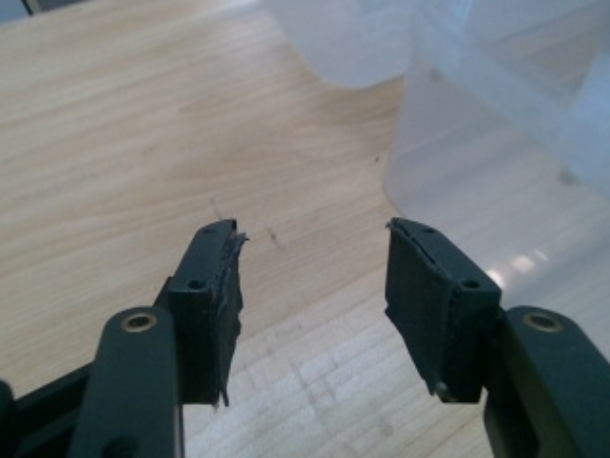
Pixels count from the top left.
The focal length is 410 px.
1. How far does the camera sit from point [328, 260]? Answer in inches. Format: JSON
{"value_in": 8.2}
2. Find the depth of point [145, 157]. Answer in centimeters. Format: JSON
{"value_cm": 24.2}
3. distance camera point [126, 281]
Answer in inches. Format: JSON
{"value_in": 7.7}
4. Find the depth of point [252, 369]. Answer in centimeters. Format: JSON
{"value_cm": 17.6}
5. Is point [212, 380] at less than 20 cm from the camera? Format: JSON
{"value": true}
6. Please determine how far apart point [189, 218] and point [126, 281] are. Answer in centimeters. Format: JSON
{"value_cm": 4.6}
